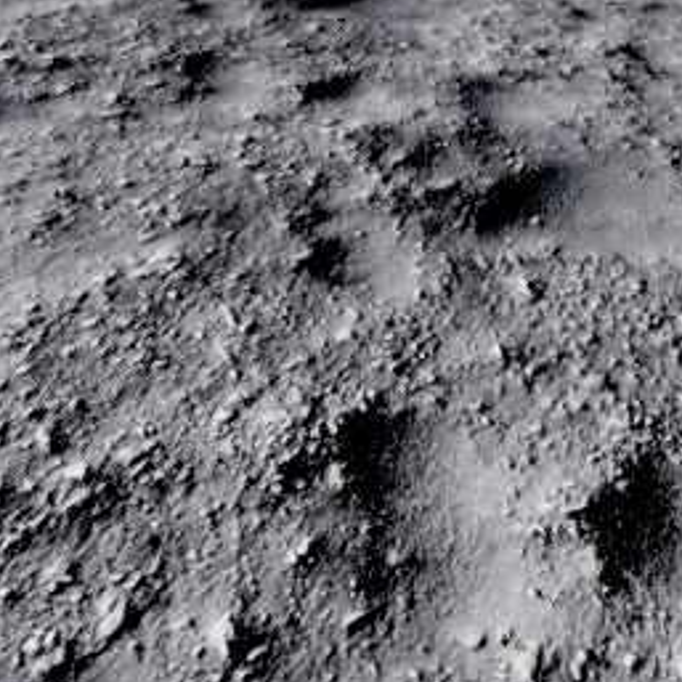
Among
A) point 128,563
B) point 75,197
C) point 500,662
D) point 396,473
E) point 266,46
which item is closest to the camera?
point 500,662

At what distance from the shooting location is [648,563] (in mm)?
3200

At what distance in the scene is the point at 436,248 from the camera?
4.72 m

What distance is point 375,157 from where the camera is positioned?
18.0 ft

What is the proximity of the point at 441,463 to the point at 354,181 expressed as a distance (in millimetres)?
2273

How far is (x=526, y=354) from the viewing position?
406 cm

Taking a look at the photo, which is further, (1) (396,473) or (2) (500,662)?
(1) (396,473)

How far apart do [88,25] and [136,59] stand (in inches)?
33.7

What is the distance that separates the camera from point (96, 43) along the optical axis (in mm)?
6686

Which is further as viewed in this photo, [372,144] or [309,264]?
[372,144]

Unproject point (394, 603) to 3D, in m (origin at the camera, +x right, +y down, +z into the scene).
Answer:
(0.20, 0.84, 3.06)

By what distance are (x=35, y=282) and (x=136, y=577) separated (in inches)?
69.0

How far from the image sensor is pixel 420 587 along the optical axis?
10.2ft

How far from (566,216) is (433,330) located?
1483 millimetres

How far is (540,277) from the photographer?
4552 millimetres

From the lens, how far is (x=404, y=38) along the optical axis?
746 cm

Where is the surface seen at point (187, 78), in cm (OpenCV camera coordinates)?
(-114, -198, 628)

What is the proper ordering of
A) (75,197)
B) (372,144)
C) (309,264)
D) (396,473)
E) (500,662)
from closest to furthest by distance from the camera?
(500,662), (396,473), (309,264), (75,197), (372,144)

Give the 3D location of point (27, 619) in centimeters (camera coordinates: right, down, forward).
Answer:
(-93, 81, 299)

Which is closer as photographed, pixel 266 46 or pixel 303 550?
pixel 303 550

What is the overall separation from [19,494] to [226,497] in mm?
711

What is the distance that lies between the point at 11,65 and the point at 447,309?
3.95m

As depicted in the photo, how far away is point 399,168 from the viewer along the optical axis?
17.7 ft
